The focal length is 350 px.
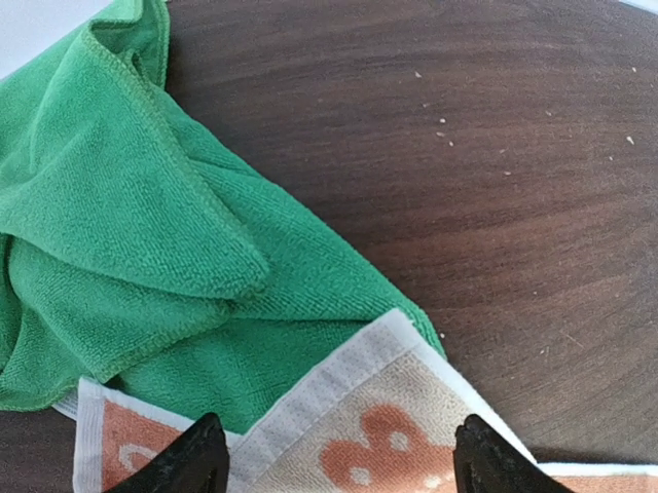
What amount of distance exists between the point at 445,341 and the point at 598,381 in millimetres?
88

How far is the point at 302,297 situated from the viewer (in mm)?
116

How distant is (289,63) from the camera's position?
0.527 feet

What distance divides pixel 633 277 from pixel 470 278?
0.342 ft

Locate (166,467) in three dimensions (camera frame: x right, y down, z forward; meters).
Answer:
(-0.039, 0.048, 0.062)

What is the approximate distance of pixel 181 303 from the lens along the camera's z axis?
10.7cm

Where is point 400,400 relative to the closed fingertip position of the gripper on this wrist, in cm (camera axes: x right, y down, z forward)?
(2.1, -0.3, 1.9)

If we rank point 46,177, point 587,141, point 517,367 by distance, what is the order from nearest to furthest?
point 46,177
point 517,367
point 587,141

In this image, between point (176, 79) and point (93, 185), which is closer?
point (93, 185)

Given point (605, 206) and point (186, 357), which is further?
point (605, 206)

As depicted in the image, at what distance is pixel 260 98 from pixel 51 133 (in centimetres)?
10.0

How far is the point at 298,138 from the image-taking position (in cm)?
15.0

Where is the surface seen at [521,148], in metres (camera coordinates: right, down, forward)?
(0.093, -0.055, 0.153)

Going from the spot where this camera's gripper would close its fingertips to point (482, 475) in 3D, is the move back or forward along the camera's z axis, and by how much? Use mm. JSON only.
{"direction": "back", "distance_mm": 19}

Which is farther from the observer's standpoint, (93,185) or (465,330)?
(465,330)

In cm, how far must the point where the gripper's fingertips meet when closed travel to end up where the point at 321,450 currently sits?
1.9

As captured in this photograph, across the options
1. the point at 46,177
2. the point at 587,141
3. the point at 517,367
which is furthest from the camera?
the point at 587,141

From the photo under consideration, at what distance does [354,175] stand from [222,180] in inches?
2.20

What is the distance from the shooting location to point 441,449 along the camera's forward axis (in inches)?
4.20

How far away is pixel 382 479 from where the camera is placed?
0.105 m

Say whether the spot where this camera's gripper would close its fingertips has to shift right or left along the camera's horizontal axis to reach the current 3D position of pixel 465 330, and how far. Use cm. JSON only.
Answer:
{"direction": "right", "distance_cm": 5.1}

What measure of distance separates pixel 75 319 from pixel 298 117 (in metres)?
0.131

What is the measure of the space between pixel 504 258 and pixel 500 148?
0.056 metres

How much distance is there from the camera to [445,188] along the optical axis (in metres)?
0.146

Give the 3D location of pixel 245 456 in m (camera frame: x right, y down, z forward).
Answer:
(-0.033, 0.071, 0.106)

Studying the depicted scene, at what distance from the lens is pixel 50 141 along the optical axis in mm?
106

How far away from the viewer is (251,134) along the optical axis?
0.151m
